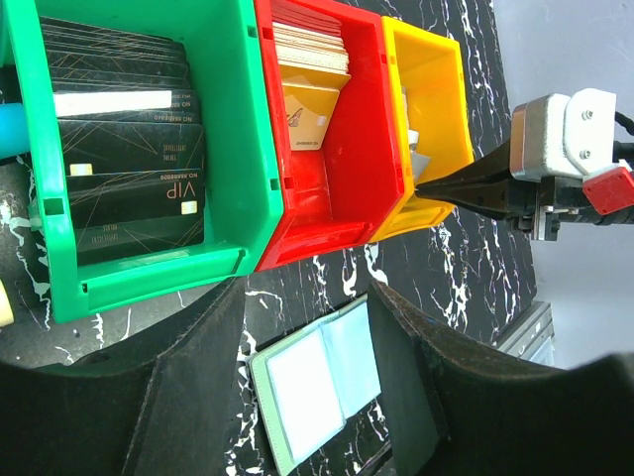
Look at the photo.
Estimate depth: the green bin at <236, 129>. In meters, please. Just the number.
0.238
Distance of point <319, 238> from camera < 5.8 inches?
no
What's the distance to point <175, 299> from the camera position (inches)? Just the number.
10.6
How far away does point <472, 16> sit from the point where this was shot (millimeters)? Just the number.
558
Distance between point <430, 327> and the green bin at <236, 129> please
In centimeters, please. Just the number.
18.5
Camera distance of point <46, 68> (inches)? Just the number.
6.2
